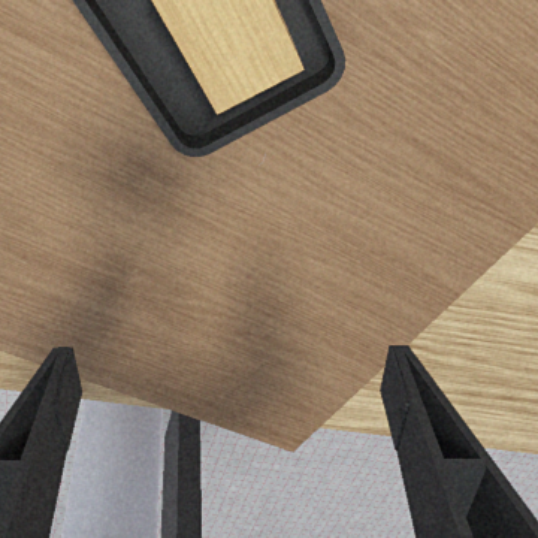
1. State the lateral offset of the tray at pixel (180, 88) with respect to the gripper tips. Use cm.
Left: 2.4 centimeters.
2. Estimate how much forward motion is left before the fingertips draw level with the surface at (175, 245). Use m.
0.216 meters.
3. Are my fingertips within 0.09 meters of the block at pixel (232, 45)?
No.
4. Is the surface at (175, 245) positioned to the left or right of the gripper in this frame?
Left.
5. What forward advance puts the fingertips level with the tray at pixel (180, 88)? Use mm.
213 millimeters.
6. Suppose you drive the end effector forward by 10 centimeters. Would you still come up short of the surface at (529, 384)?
Yes.
